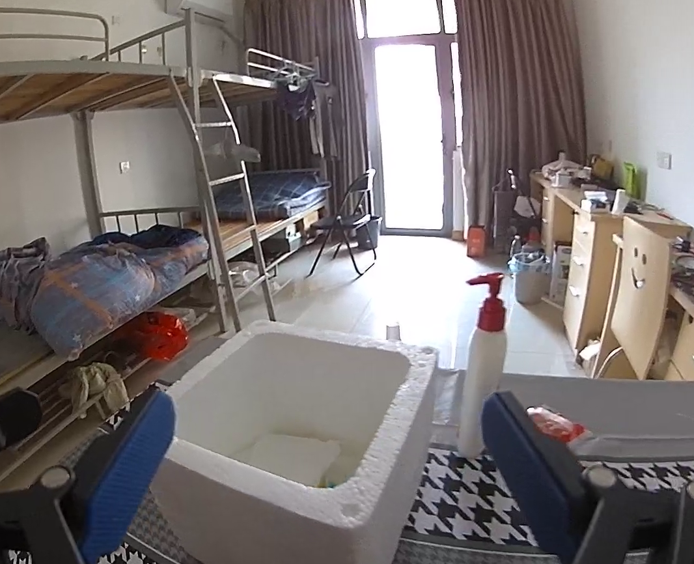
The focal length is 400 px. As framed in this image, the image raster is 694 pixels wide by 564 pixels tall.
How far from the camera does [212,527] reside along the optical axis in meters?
0.216

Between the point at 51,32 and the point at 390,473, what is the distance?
2.963 meters

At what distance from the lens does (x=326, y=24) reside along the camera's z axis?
131.98 inches

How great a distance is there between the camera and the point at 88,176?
2207mm

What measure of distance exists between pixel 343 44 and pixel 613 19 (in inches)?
98.18

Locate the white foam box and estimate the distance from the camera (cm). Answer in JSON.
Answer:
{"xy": [301, 451], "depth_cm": 34.1}

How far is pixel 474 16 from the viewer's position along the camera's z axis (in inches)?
116.55

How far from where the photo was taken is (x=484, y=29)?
2.989 meters

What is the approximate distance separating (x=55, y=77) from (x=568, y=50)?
12.624ft

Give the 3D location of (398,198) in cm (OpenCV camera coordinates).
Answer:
(52.8, -84.0, 397.7)

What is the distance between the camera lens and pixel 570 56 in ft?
9.230

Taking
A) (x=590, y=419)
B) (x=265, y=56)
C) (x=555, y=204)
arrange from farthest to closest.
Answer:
1. (x=265, y=56)
2. (x=555, y=204)
3. (x=590, y=419)

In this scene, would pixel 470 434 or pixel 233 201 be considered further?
pixel 233 201

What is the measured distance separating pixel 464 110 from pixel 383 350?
359.9 centimetres

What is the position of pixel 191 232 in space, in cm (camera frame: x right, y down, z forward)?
(-82.7, -26.3, 200.3)

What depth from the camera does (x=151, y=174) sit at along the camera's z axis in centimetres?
279.0

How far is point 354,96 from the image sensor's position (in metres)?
3.532

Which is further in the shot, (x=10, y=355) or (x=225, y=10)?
(x=225, y=10)
